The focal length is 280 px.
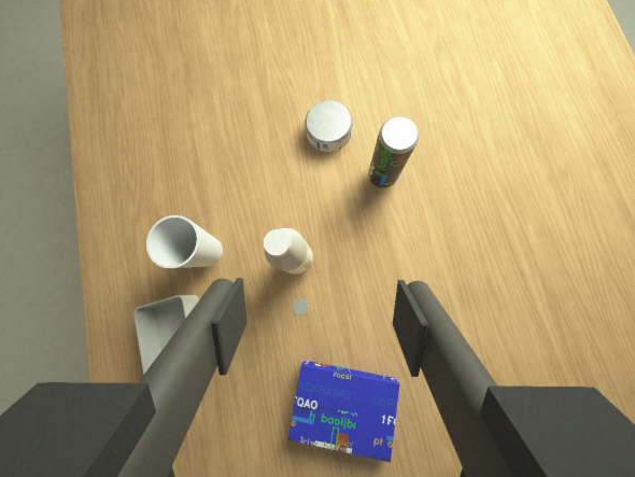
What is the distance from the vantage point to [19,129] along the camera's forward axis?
1.380 metres

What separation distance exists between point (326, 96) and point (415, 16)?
0.246 metres

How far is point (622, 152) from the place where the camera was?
1.543ft

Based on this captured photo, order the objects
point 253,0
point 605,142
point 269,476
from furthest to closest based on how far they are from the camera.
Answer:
1. point 253,0
2. point 605,142
3. point 269,476

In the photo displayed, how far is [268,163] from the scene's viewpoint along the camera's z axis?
0.513 m

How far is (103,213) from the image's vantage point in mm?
518

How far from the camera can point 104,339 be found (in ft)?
1.559

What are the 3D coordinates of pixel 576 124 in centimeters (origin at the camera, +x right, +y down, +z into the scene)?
(46.3, -20.4, 48.5)

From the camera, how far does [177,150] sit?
531 mm

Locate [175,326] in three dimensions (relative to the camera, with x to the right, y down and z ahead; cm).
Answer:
(-23.8, 14.9, 46.7)

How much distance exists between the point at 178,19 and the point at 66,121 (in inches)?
48.00

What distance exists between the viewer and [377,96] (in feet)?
1.714

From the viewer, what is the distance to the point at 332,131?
0.477m

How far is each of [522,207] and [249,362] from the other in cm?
53.0

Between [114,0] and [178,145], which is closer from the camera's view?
[178,145]

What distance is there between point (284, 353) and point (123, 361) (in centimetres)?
27.2

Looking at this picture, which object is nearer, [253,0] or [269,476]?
[269,476]
